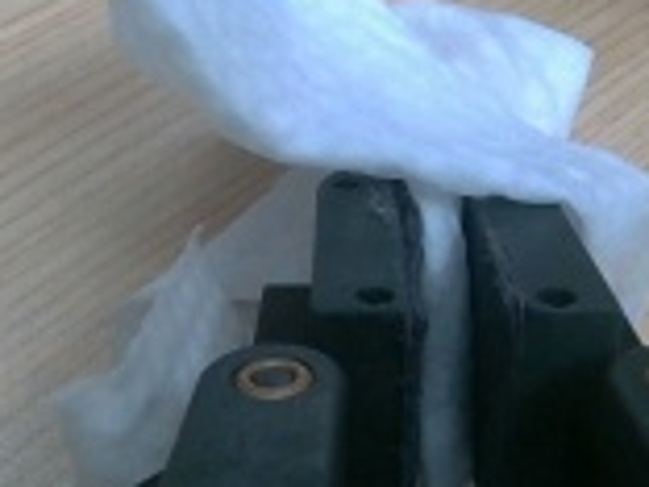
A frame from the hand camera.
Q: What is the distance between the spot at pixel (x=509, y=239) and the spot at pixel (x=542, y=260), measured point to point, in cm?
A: 0.3 centimetres
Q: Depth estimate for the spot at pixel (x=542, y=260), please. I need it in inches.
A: 3.0 inches
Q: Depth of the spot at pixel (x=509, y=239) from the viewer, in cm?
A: 7.8 centimetres
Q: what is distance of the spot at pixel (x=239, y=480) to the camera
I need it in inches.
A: 2.3 inches
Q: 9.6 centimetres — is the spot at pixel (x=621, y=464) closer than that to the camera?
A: yes
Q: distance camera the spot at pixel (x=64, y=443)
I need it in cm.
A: 9.8 centimetres
